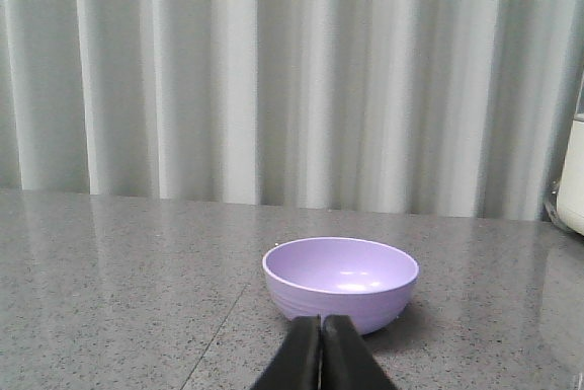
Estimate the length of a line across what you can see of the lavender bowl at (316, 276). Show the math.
True span ≈ 12.5 cm
Endpoints: (263, 266), (410, 296)
Apparent span = √((410 - 263)² + (296 - 266)²) = 150 px
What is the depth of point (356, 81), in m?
0.81
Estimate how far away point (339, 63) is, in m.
0.79
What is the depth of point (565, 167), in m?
0.73
